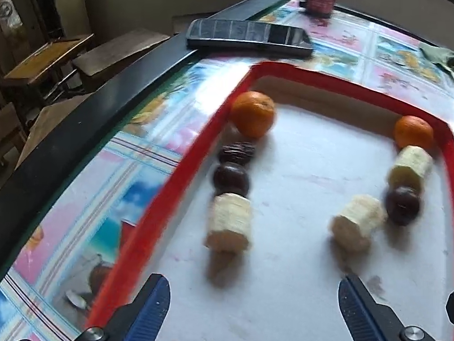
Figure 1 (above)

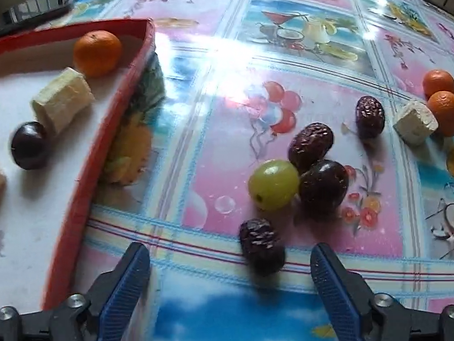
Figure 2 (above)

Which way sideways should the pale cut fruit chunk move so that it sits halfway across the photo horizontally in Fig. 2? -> Right.
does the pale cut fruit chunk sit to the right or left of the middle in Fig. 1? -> Right.
